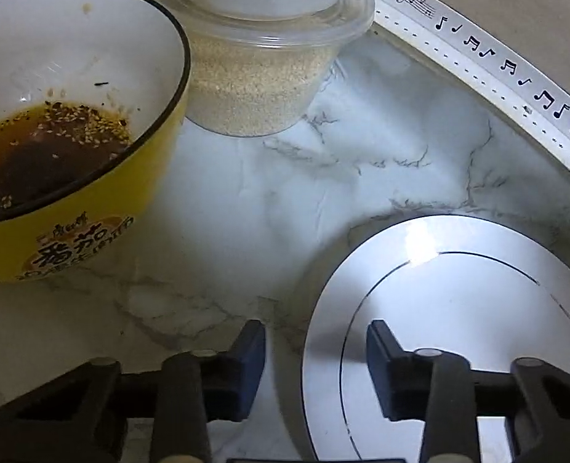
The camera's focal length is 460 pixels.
Question: Compute the norm of the vector from the white plate at pixel 476,305 to the yellow bowl at pixel 31,156. [cm] A rough figure will do.
Answer: 21 centimetres

Question: Estimate how far from the lens pixel 142,168 is. [cm] A rough figure will do.
Answer: 13 centimetres

Question: Where along the depth axis is pixel 470,226, counting from the camera, in cm? A rough figure will do.
Answer: 21 centimetres

Question: Which of the two, pixel 92,10 or the marble counter at pixel 260,192, is further from the camera?
Answer: the marble counter at pixel 260,192

Question: Distance of the yellow bowl at pixel 31,156 from the lens, in cm? A rough figure will do.
Answer: 19 centimetres

Question: So which is further, pixel 226,25 or pixel 404,359?
Answer: pixel 226,25

